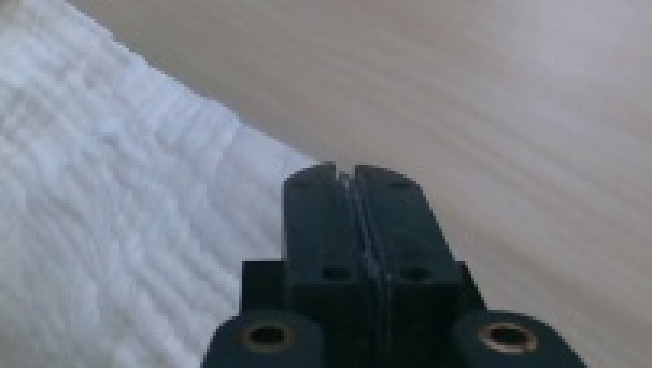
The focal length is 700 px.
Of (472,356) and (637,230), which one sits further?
(637,230)

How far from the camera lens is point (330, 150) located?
1.114ft

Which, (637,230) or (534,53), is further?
(534,53)

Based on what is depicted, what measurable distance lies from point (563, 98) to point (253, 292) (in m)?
0.281

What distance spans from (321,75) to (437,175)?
0.344 feet

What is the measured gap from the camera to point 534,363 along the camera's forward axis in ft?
0.219

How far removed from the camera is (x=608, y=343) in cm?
24.2

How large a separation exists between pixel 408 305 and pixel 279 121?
0.288 meters

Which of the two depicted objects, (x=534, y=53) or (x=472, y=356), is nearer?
(x=472, y=356)

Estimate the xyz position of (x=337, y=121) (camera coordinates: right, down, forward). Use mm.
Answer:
(5, -32, 354)

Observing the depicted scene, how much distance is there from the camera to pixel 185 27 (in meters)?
0.455

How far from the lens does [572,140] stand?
313 mm

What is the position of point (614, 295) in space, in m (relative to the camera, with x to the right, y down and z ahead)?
(0.102, 0.039, 0.255)

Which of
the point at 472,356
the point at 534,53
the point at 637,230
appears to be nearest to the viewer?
the point at 472,356

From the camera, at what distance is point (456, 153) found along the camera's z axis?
0.321 m

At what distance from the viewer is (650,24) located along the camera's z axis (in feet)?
1.183

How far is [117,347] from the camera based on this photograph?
0.164 m

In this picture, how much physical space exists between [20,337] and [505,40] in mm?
286

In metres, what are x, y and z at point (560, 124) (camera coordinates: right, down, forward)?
(0.104, -0.027, 0.321)

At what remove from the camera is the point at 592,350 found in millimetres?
241

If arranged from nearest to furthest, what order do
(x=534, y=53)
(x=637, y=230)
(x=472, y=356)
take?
(x=472, y=356) → (x=637, y=230) → (x=534, y=53)

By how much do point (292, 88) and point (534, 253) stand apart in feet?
0.544

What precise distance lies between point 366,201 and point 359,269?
19mm
